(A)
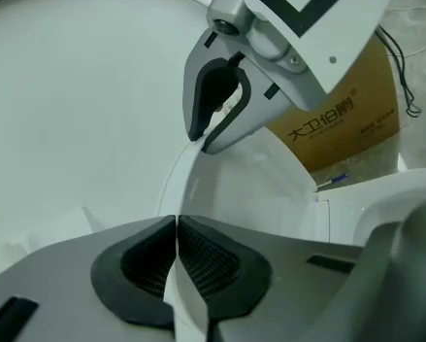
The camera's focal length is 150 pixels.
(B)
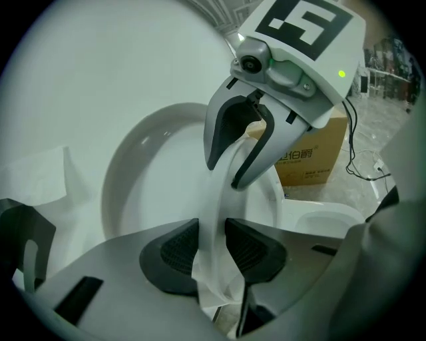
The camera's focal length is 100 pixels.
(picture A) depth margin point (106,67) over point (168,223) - 12.1 in
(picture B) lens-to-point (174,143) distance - 5.5 in
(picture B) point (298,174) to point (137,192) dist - 38.8 in
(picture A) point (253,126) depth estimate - 4.6 in
